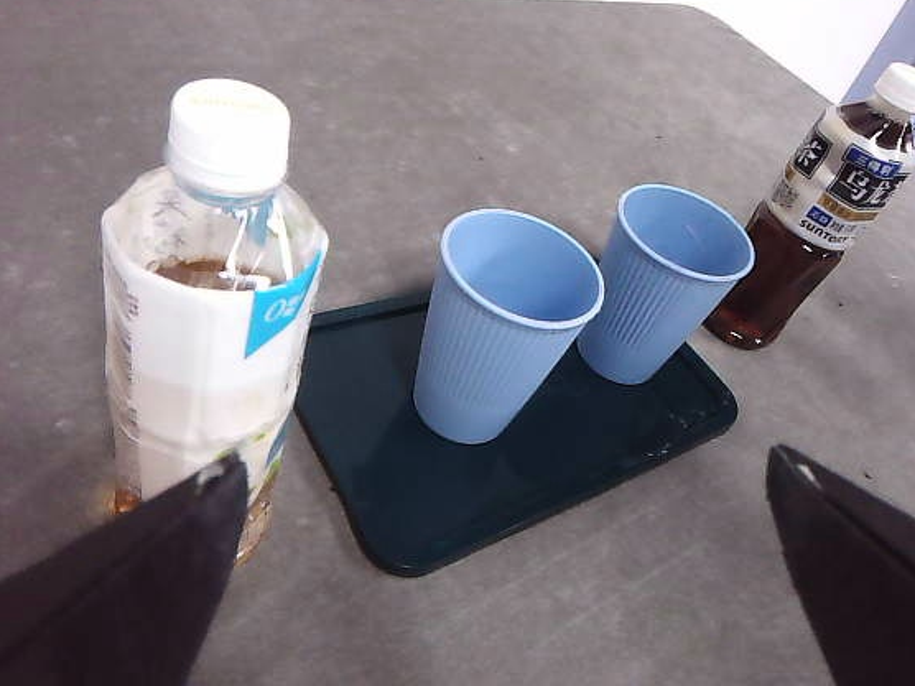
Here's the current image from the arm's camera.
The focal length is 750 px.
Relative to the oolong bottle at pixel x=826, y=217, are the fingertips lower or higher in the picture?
Lower.
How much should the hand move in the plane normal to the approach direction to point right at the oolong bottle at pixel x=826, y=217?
Right by 19.3 centimetres; down by 4.7 centimetres.
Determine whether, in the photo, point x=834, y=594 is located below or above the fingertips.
Below.
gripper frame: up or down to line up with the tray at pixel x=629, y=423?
Down.
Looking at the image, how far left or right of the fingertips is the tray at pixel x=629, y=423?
Right by 7.2 centimetres.
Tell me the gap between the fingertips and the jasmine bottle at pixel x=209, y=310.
12.0 centimetres.
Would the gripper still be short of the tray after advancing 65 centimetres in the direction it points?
No.
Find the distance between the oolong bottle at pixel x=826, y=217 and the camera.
45.8 centimetres.
